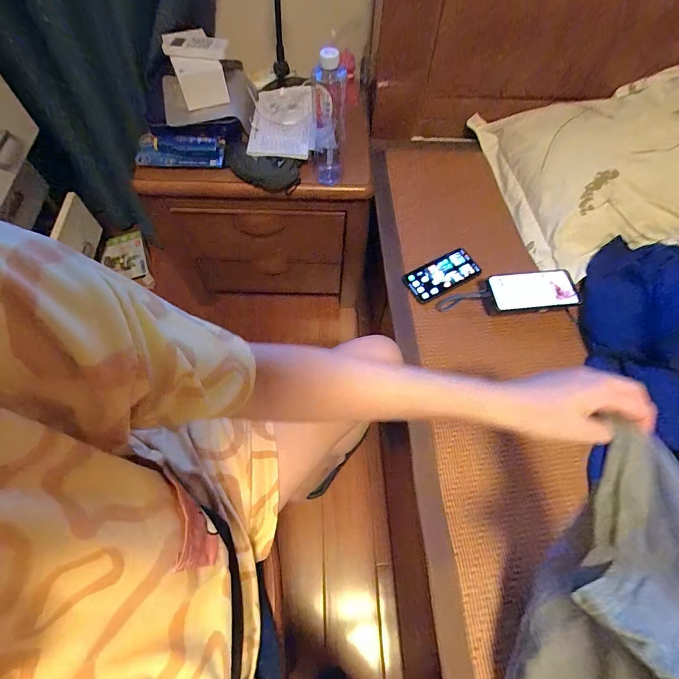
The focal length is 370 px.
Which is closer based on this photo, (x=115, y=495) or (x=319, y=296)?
(x=115, y=495)

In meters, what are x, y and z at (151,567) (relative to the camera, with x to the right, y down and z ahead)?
(-0.120, 0.145, 0.237)

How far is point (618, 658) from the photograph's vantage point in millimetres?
361

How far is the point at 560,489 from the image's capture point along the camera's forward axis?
57.9 cm

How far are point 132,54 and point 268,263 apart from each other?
50.0 centimetres

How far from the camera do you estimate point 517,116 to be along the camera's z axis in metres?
0.906

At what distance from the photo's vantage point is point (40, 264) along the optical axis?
0.575 feet

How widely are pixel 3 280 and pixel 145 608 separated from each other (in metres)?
0.239

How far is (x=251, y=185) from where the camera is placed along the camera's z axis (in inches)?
30.80

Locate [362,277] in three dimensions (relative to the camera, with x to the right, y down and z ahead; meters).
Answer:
(0.069, -0.187, 1.107)

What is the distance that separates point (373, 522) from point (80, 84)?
1211 mm

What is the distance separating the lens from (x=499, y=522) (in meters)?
0.548

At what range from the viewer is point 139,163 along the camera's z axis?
0.767 m

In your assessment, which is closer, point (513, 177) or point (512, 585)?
point (512, 585)

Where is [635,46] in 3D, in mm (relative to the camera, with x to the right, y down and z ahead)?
(647, -642, 805)

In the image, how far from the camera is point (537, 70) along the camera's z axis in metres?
0.830

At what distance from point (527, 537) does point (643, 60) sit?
1044 mm

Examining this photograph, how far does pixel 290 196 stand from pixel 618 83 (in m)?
0.820

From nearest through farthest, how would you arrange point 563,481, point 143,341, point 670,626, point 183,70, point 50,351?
point 50,351
point 143,341
point 670,626
point 563,481
point 183,70

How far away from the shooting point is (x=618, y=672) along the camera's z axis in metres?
0.357

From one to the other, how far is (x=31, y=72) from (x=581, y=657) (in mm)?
1255

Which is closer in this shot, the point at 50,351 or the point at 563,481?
the point at 50,351

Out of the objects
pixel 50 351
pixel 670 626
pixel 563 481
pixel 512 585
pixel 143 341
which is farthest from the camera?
pixel 563 481
